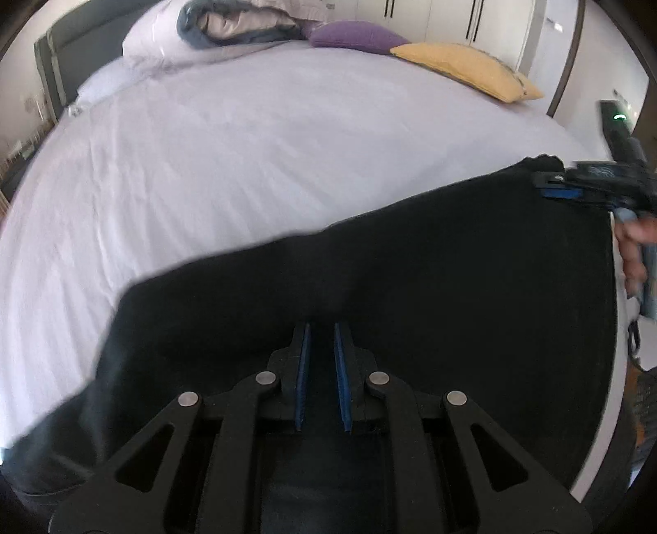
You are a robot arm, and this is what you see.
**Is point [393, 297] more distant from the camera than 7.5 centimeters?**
yep

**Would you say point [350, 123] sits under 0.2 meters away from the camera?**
nope

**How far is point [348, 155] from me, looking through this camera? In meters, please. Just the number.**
0.242

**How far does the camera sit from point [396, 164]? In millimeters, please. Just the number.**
241

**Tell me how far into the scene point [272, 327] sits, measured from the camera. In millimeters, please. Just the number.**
127

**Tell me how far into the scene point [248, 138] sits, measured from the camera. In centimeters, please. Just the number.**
25.8

